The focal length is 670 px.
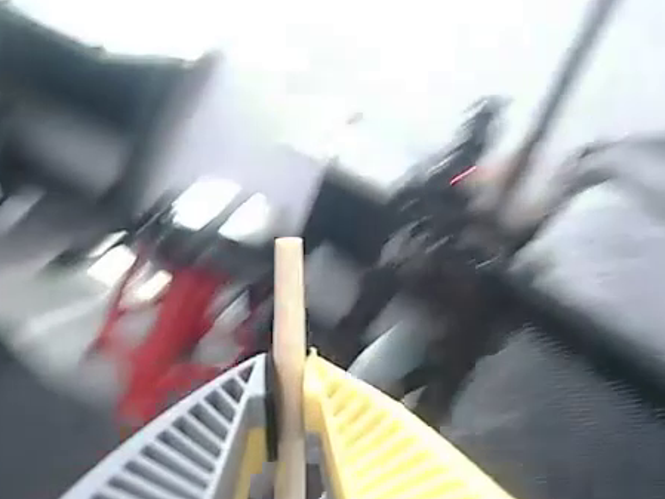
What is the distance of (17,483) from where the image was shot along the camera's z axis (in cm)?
47.0

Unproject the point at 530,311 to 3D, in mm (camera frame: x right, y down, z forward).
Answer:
(134, 42, 459)

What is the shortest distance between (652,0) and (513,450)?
5.693 ft

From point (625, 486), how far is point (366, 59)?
1840 mm

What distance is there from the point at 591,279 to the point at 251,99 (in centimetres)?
173.5

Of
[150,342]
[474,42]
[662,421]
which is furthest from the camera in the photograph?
[474,42]

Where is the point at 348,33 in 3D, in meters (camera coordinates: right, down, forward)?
(0.052, -0.691, 2.158)

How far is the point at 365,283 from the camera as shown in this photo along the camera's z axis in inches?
51.66

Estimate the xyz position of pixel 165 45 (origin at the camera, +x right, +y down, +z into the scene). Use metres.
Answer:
(-0.563, -0.687, 2.259)

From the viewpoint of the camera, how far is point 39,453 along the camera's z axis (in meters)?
0.501

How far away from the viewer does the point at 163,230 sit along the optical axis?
4.850 feet

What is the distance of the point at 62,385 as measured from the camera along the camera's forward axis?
1.886 ft

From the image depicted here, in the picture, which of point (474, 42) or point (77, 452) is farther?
point (474, 42)

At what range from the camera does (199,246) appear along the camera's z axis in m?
1.498

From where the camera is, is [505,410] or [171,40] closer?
[505,410]

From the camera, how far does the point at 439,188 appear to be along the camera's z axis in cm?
122.4

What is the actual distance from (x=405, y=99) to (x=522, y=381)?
1753 mm

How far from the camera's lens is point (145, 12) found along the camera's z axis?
2241 millimetres

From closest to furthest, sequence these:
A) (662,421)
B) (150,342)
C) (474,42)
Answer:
(662,421)
(150,342)
(474,42)

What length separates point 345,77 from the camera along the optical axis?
2193mm

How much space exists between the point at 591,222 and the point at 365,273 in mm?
583

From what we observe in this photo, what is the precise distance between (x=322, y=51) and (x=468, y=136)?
3.517ft

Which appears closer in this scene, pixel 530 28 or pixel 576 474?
pixel 576 474
